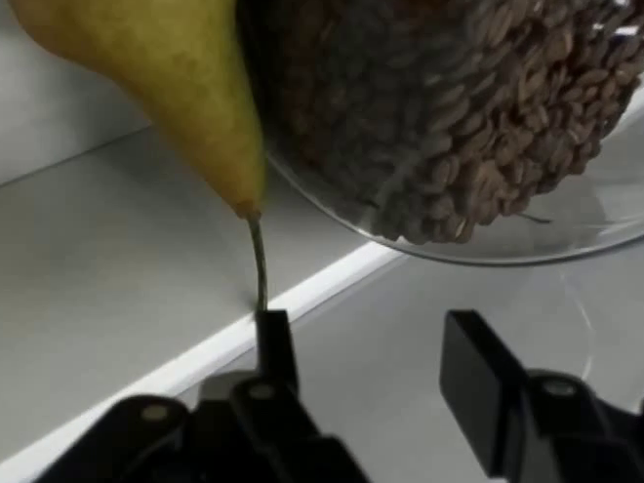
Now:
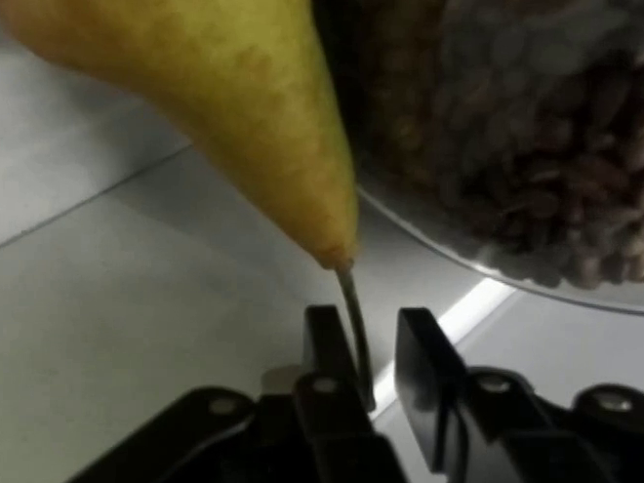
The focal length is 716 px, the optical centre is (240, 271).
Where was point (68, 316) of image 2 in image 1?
[51, 237]
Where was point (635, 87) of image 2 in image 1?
[424, 101]
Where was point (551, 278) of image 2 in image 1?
[393, 235]
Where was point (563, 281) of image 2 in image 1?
[401, 238]
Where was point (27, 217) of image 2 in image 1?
[28, 163]
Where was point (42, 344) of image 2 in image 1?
[29, 255]
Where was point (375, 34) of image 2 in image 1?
[280, 50]
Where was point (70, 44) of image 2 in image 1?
[62, 40]
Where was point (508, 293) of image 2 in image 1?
[392, 254]
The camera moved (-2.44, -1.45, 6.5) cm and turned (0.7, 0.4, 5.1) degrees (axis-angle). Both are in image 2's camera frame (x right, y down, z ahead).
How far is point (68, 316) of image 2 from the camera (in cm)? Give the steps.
Same point in image 1: (51, 237)
Lens distortion: small
With the camera's turn undone = (51, 237) rotated by (-0.7, -0.4, -5.1) degrees = (44, 263)
Parallax in y = 263 - 316 = -53 px
Pixels from centre = 263 - 271 = -8 px
Depth = (focal length × move down - pixels from centre × move ahead) / parallax = (716 × (-1.45) - (-8) × 6.5) / (-53) = (-1038.2 - (-52)) / (-53) = -986.2 / (-53) = 18.6 cm
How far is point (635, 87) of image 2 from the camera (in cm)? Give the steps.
Same point in image 1: (424, 101)
Lens distortion: small
With the camera's turn undone = (424, 101) rotated by (-0.7, -0.4, -5.1) degrees = (403, 95)
Parallax in x = 403 - 635 = -232 px
Pixels from centre = 403 - 240 = 163 px
Depth = (focal length × move right - pixels from centre × move ahead) / parallax = (716 × (-2.44) - 163 × 6.5) / (-232) = (-1747.04 - 1059.5) / (-232) = -2806.54 / (-232) = 12.1 cm
